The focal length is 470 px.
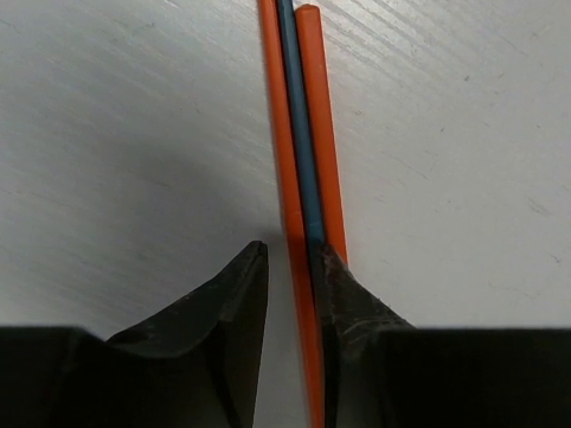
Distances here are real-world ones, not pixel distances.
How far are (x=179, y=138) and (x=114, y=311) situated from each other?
6.2 cm

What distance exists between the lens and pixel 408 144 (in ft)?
0.486

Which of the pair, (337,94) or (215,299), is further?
(337,94)

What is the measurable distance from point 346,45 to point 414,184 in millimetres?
50

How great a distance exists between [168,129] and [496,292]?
13.1cm

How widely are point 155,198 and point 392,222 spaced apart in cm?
7.8

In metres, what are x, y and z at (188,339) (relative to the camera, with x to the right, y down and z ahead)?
(-0.015, 0.020, 0.075)

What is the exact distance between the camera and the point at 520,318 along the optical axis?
0.179 meters

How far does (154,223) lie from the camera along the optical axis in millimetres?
147

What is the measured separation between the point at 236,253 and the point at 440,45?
91 millimetres

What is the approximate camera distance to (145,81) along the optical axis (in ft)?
0.433

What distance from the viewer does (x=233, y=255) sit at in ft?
0.506

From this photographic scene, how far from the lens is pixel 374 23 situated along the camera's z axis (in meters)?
0.134

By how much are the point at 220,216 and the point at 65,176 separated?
0.154 feet

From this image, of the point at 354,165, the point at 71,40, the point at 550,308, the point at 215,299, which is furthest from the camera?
the point at 550,308

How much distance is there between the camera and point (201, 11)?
0.127 metres

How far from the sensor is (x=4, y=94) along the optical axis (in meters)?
0.129

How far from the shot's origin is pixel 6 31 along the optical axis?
0.406ft

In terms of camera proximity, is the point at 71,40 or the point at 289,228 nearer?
the point at 71,40

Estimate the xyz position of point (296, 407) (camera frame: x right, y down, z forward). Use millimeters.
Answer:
(4, 74, 179)

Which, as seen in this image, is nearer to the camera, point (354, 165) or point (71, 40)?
point (71, 40)

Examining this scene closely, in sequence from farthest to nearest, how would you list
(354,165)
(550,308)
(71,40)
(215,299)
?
(550,308) > (354,165) > (71,40) > (215,299)

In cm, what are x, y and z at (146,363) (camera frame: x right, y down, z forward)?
(-1.3, 1.4, 4.6)
